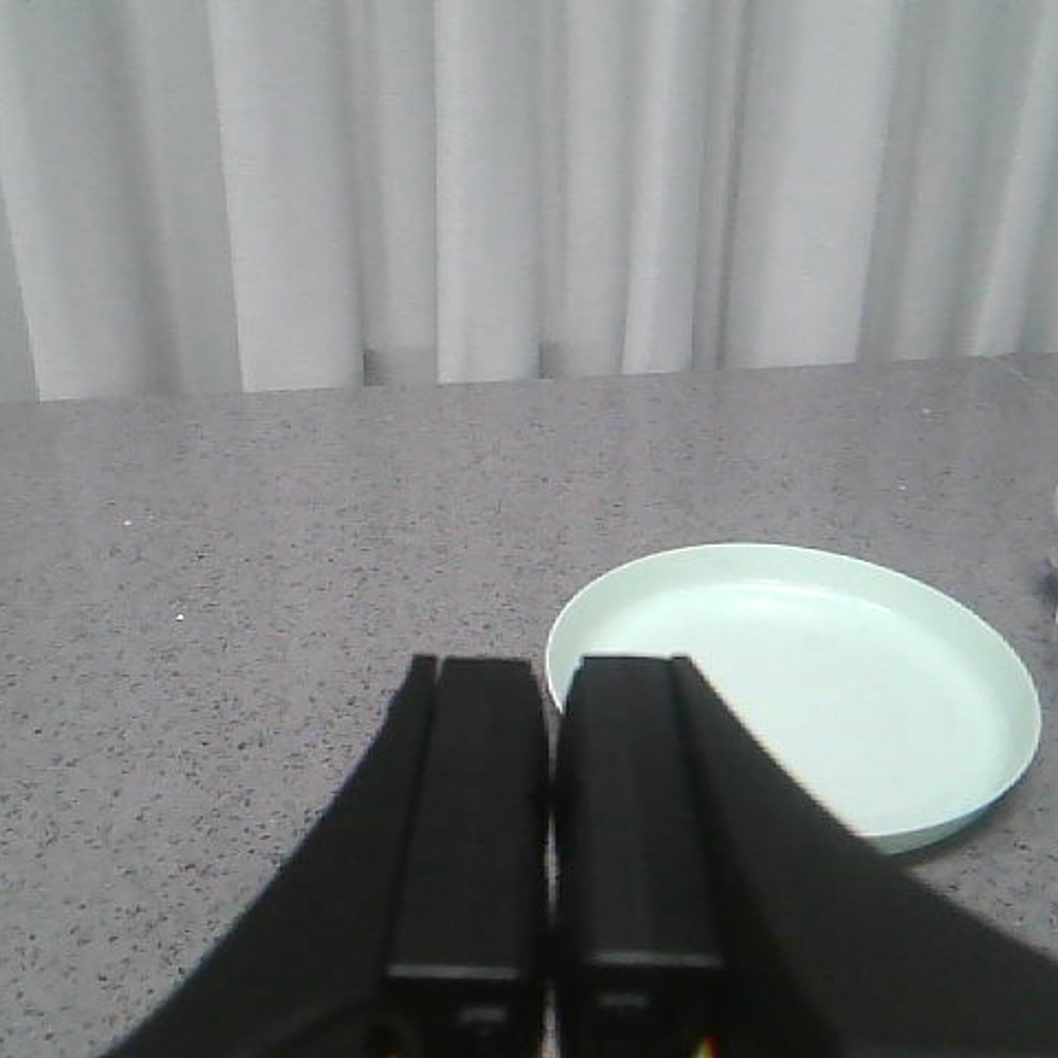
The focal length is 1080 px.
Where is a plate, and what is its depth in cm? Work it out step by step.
Pixel: (880, 693)
Endpoints: (598, 579), (1024, 771)
Span in the image = √((1024 − 598)² + (771 − 579)²) = 467 px
Real span ≈ 18.9 cm
Depth = focal length × real span / span in the image = 1080 × 18.9 / 467 = 43.7 cm
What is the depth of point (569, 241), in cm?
77.6
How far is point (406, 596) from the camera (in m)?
0.52
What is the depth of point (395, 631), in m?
0.49
